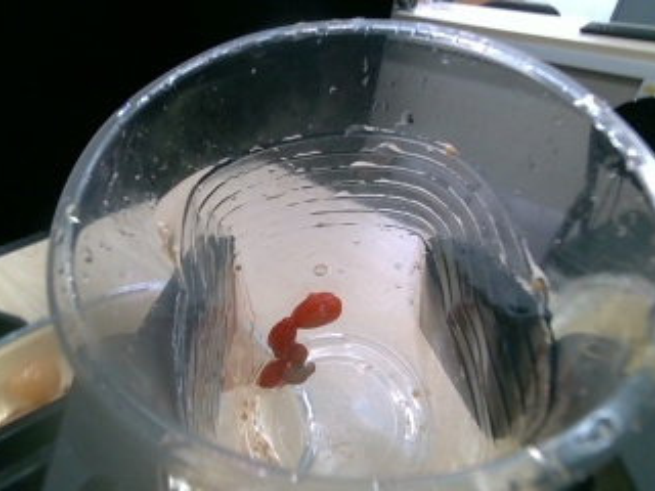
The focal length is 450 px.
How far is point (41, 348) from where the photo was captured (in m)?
0.206

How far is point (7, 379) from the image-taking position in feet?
0.653

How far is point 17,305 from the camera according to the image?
0.401m

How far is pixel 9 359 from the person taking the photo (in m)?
0.198

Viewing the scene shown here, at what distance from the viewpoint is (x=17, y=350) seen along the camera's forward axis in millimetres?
200
